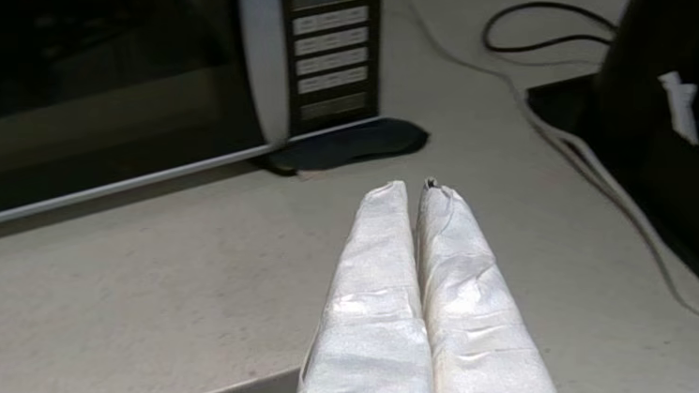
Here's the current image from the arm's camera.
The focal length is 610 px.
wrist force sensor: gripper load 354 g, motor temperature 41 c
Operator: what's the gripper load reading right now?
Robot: 354 g
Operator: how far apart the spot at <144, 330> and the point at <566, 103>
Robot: 50.1 cm
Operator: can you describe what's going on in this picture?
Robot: a gripper with two pale, wrapped fingers is held over a light countertop. a microwave sits at the upper left with a flat dark item by its corner, and there are cables and a black object over on the right.
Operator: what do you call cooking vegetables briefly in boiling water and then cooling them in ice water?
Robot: blanching
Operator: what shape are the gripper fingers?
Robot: long and tapered
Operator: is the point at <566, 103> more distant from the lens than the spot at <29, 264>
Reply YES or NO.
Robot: YES
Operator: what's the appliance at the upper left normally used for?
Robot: it's a microwave, used for heating up food and drinks.
